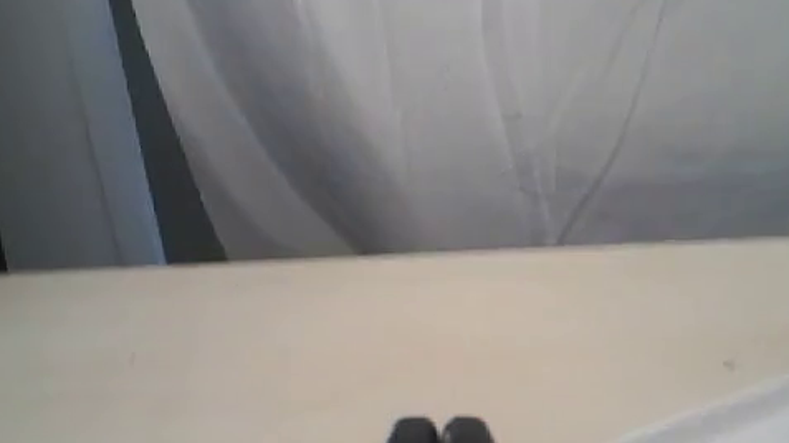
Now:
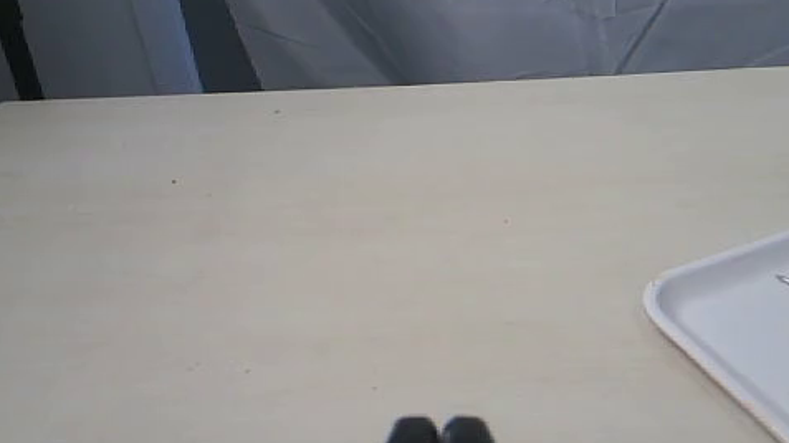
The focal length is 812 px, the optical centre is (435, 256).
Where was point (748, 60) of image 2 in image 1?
[678, 233]
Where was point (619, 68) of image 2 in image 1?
[561, 237]
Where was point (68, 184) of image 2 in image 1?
[30, 360]
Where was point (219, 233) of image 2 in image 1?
[176, 409]
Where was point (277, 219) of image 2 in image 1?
[234, 393]
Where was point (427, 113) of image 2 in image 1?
[381, 286]
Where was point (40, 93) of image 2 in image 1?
[7, 266]
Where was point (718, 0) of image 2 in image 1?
[647, 181]
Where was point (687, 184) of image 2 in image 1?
[622, 356]
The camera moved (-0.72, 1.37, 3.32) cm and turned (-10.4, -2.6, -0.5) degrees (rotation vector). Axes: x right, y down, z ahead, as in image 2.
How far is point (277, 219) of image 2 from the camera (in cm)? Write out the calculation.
Match in image 1: (234, 393)
Lens distortion: small
With the camera's turn undone = (234, 393) rotated by (10.4, 2.6, 0.5) degrees = (275, 242)
Disparity in y = 242 - 219 = 23 px
Pixels from centre = 242 - 256 = -14 px
Depth = (focal length * move down - pixels from centre * move ahead) / disparity = (812 * 1.37 - (-14) * 3.32) / 23 = (1112.44 - (-46.48)) / 23 = 1158.92 / 23 = 50.4 cm
